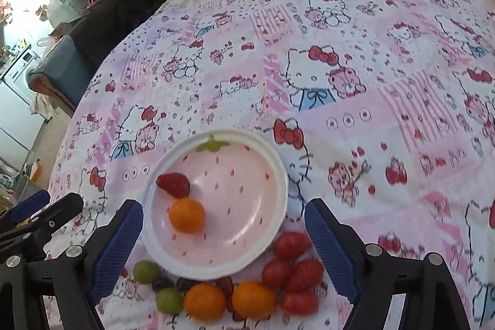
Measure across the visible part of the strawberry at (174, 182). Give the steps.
Real size ≈ 4.3 cm
Edge pixels: (161, 174), (189, 192)
Size in pixels = √((189 − 161)² + (192 − 174)²) = 33 px
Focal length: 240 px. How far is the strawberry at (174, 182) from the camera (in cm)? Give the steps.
Depth = focal length × real size ÷ size in pixels = 240 × 4.3 ÷ 33 = 31.3 cm
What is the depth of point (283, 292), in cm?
18.7
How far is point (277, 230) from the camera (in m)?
0.222
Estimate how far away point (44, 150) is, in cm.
185.9
